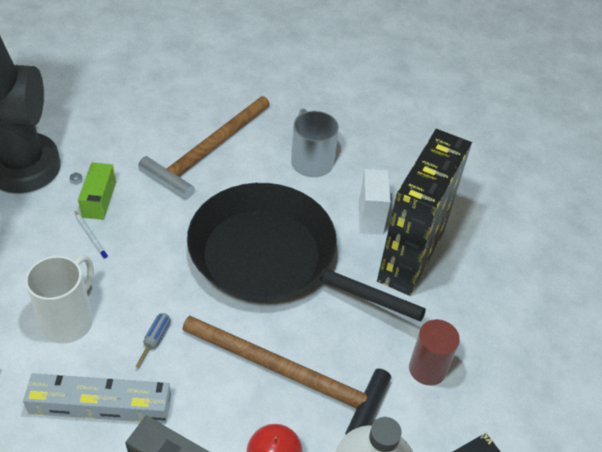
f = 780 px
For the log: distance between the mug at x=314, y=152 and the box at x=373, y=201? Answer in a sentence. That's roughly 0.5 feet.
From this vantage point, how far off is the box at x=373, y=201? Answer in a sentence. The depth is 4.1 feet.
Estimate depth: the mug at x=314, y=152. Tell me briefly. Around 4.4 feet.
